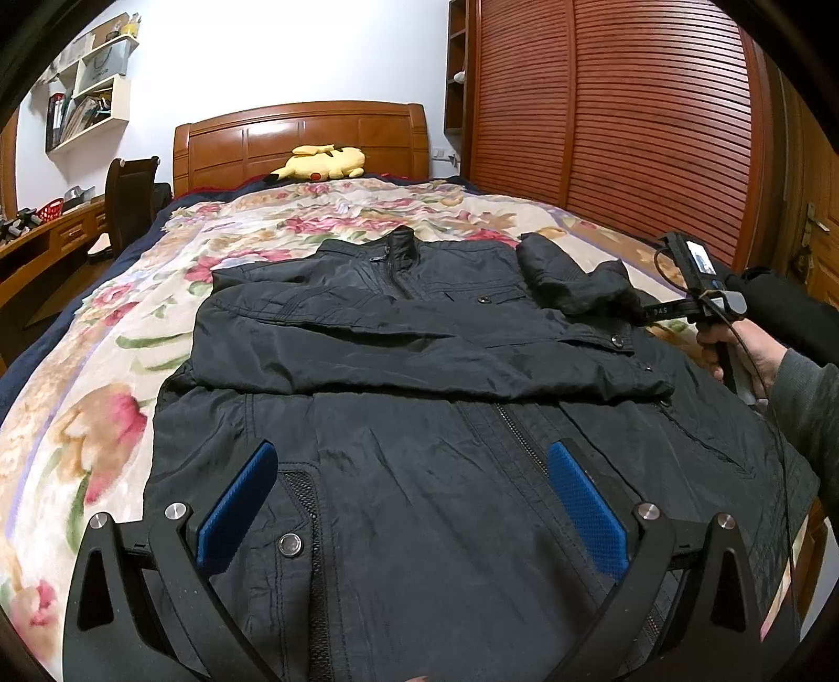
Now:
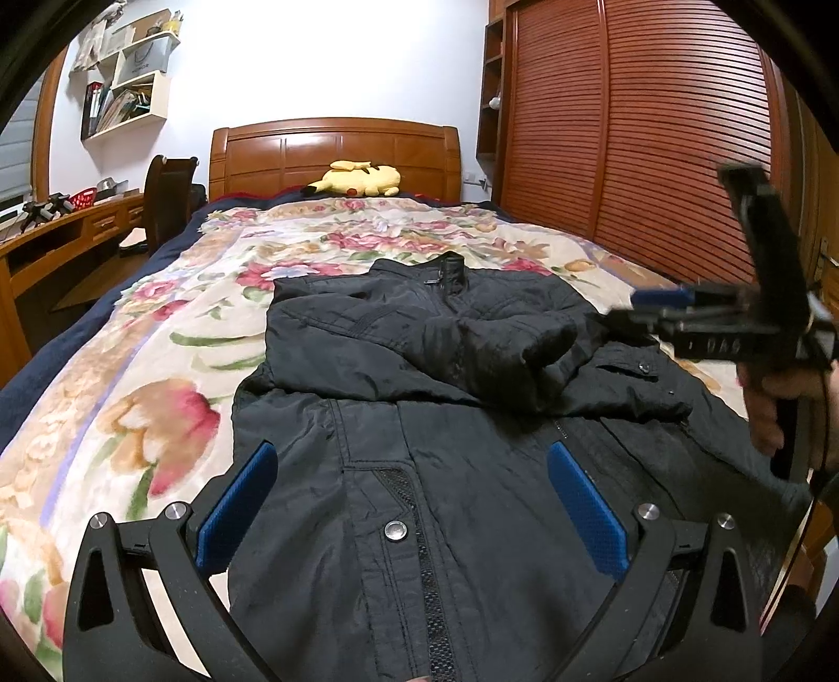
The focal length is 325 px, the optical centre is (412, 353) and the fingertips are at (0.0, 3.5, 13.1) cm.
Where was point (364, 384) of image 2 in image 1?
[279, 376]
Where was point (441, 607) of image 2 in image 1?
[327, 638]
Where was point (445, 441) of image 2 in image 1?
[360, 438]
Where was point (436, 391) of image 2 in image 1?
[353, 379]
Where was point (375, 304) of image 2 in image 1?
[310, 286]
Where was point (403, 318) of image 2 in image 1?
[335, 299]
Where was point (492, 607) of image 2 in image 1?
[381, 640]
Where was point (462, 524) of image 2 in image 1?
[361, 540]
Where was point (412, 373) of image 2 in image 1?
[330, 361]
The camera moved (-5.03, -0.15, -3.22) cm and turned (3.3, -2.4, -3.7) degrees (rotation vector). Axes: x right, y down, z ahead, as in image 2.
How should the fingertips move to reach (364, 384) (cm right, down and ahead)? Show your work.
Match in image 1: (279, 376)
Lens distortion: too large to triangulate
Depth by eye ≈ 25.9 cm
Right of the camera = (x - centre x) · depth / focal length = (364 - 412) · 25.9 / 325 = -3.8 cm
Down from the camera = (y - centre y) · depth / focal length = (384 - 353) · 25.9 / 325 = 2.5 cm
Offset = (right, down, depth) - fingertips = (-3.8, 2.5, 25.9) - (0.0, 3.5, 13.1) = (-3.8, -1.0, 12.8) cm
Between the fingers? no
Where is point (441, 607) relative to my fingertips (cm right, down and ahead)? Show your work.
Match in image 1: (327, 638)
Lens distortion: too large to triangulate
Depth by eye ≈ 11.4 cm
Right of the camera ≈ 1.3 cm
Down from the camera ≈ 11.6 cm
Offset = (right, down, depth) - fingertips = (1.3, 11.6, 11.4) - (0.0, 3.5, 13.1) = (1.3, 8.1, -1.7) cm
Between the fingers? no
